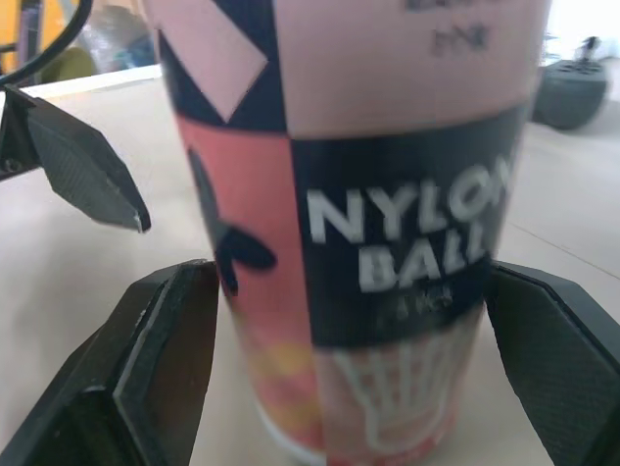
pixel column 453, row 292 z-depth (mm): 70
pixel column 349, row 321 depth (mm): 65
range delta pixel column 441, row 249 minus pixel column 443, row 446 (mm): -31
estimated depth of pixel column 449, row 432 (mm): 95
